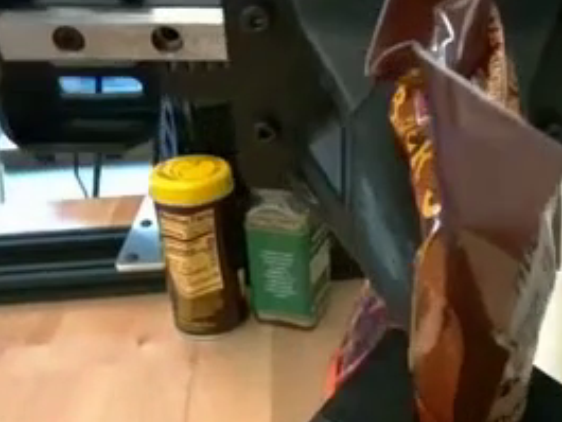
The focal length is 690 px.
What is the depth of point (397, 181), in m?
0.100
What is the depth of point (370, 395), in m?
0.080
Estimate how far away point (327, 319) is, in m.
0.456
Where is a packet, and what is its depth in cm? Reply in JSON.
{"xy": [486, 164], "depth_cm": 6.6}
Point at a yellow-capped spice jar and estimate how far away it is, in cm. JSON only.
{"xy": [189, 181], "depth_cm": 39.1}
